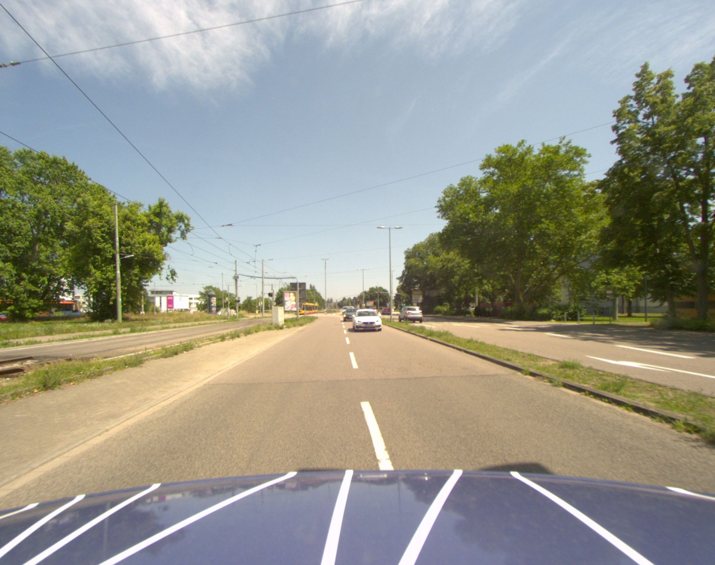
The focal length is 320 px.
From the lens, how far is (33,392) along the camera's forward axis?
5487mm

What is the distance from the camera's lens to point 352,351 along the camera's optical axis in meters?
12.3

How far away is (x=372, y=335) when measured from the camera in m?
19.2

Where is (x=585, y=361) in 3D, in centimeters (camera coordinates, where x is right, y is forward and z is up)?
(659, 931, -232)

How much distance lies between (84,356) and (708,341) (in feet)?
84.2

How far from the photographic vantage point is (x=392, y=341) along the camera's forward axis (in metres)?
15.7

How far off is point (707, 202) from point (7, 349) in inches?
1298

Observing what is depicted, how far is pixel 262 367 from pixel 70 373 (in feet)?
14.1

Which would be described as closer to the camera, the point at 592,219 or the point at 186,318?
the point at 592,219

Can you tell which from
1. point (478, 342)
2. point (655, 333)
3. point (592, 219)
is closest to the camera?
point (478, 342)

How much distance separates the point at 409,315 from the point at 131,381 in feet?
84.3

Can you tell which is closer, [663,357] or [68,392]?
[68,392]

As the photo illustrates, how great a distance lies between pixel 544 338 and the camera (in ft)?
54.8

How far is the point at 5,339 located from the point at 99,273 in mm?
14787

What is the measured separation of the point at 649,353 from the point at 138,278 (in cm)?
3580

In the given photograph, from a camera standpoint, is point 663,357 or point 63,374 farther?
point 663,357

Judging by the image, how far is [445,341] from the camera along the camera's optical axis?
14135mm

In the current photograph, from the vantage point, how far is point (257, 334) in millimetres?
20116

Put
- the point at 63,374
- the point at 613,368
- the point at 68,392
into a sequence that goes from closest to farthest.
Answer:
the point at 68,392 → the point at 63,374 → the point at 613,368

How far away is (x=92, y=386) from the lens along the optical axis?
662 centimetres

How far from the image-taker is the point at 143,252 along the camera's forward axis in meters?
33.4

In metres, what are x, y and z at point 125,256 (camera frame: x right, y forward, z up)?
(-22.84, 31.41, 2.47)

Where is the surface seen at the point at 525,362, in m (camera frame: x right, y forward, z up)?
(4.58, 8.77, -2.23)
